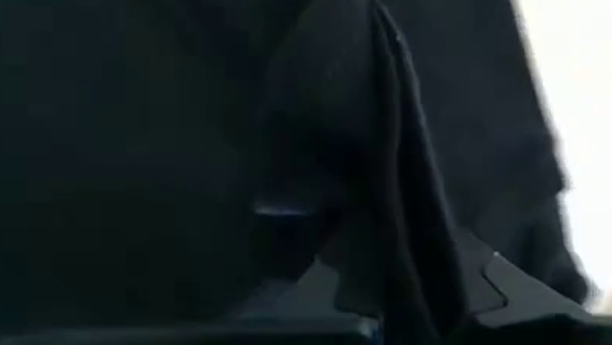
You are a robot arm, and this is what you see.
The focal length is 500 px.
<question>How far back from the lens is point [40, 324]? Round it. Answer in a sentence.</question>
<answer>From the viewpoint of this photo, point [40, 324] is 14 centimeters away.</answer>
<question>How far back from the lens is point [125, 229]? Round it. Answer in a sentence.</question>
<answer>From the viewpoint of this photo, point [125, 229] is 15 centimeters away.</answer>
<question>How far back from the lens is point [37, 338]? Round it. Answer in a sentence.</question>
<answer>From the viewpoint of this photo, point [37, 338] is 4 centimeters away.</answer>
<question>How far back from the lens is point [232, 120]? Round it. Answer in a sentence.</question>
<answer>From the viewpoint of this photo, point [232, 120] is 16 centimeters away.</answer>
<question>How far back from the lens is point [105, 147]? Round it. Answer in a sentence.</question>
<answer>From the viewpoint of this photo, point [105, 147] is 14 centimeters away.</answer>
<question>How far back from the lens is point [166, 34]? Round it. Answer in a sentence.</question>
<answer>From the viewpoint of this photo, point [166, 34] is 15 centimeters away.</answer>
